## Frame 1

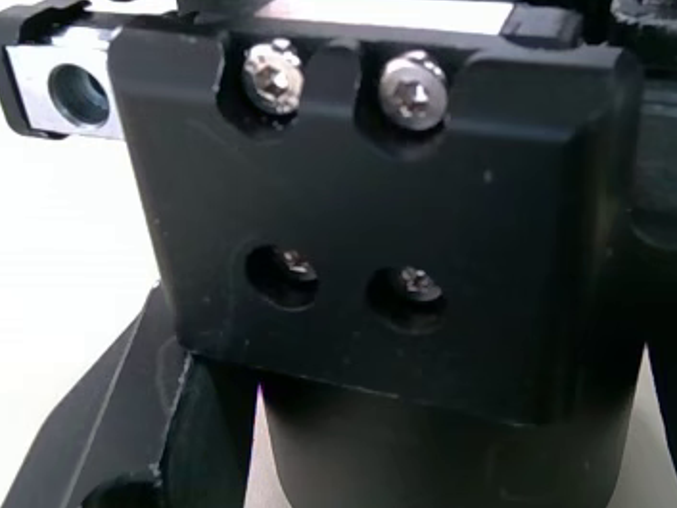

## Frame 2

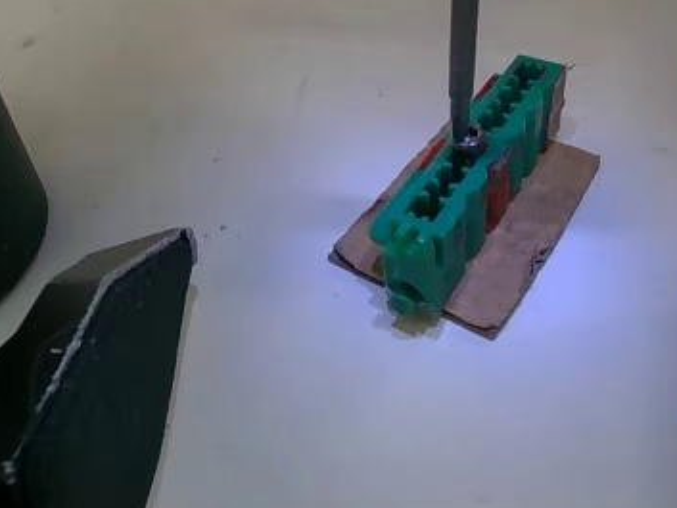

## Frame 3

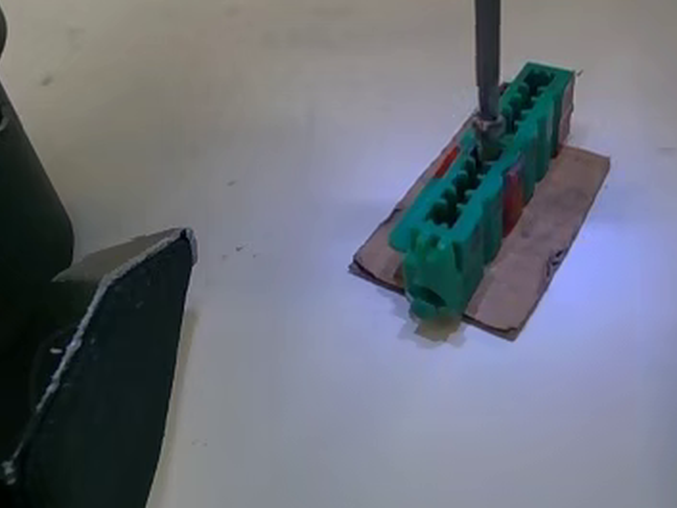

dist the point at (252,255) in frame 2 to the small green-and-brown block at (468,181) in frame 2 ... 3.5 cm.
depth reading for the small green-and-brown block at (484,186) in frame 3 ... 10.7 cm.
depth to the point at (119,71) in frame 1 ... 5.7 cm.
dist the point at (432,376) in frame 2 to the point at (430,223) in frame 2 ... 2.1 cm.
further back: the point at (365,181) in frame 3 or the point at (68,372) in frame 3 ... The point at (365,181) in frame 3.
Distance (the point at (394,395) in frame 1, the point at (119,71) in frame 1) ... 3.3 cm.
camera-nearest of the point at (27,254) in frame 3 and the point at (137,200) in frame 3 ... The point at (27,254) in frame 3.
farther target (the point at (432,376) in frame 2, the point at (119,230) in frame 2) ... The point at (119,230) in frame 2.
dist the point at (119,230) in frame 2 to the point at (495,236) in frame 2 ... 5.9 cm.
